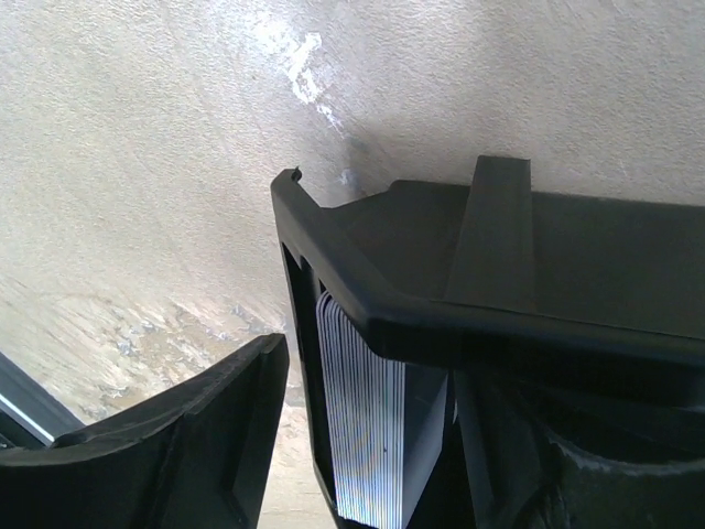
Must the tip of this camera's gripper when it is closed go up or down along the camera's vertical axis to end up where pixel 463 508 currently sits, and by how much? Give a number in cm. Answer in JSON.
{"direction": "down", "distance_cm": 4.7}

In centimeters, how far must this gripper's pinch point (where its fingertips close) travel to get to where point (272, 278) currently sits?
5.0

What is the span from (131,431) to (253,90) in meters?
0.101

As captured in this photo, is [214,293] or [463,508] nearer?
[463,508]

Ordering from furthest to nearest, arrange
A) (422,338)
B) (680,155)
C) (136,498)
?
(680,155) > (422,338) > (136,498)

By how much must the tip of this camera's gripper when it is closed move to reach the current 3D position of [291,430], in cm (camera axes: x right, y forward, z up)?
(-3.4, 7.7, -5.3)

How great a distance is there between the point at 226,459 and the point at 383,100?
0.321ft

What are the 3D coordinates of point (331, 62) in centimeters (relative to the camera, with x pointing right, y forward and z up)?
(-0.6, 13.1, 5.5)

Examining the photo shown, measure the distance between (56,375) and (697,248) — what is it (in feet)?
0.937

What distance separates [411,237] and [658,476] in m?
0.079

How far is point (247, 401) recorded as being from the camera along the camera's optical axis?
0.357 feet

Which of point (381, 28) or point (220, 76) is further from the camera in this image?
point (220, 76)

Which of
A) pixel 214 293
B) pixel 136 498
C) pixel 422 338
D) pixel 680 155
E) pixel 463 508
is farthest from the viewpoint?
pixel 214 293

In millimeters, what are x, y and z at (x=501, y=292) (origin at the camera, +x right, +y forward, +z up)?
(28, 88, -5)

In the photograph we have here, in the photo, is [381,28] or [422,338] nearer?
[422,338]

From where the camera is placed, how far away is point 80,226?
19.4 cm

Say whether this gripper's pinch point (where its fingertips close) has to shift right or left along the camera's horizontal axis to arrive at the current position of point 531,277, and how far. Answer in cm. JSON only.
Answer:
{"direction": "right", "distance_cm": 3.0}

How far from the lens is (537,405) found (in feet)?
0.278

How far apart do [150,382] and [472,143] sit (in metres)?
0.192

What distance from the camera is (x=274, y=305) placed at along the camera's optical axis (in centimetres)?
18.6

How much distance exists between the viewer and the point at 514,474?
77mm

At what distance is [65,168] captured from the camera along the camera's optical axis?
0.180 metres

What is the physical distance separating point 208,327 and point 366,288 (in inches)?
5.18

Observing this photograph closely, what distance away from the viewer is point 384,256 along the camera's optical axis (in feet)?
0.348

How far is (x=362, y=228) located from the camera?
0.388 feet

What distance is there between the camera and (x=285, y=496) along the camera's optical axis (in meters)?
0.259

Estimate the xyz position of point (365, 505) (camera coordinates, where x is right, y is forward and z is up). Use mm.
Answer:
(4, 137, -70)
